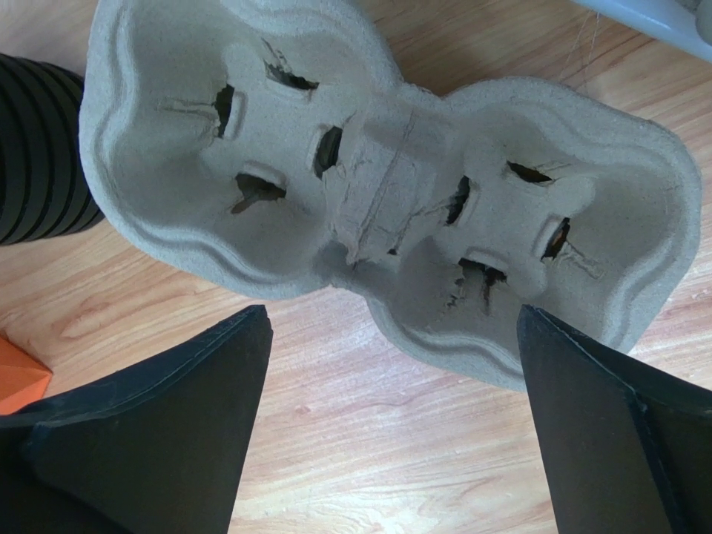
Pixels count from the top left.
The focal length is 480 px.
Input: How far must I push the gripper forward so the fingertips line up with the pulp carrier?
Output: 32 mm
